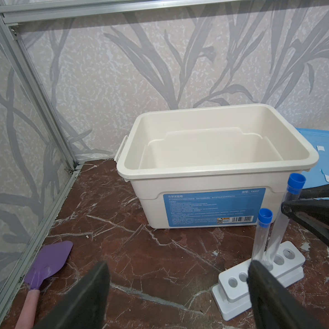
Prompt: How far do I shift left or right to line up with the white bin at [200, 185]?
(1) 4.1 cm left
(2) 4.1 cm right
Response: (2)

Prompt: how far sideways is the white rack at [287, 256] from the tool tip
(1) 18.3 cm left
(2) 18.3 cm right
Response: (2)

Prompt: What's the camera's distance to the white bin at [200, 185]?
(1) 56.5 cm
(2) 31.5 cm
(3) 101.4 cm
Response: (2)

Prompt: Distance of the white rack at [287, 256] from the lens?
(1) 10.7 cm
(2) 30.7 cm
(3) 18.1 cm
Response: (2)

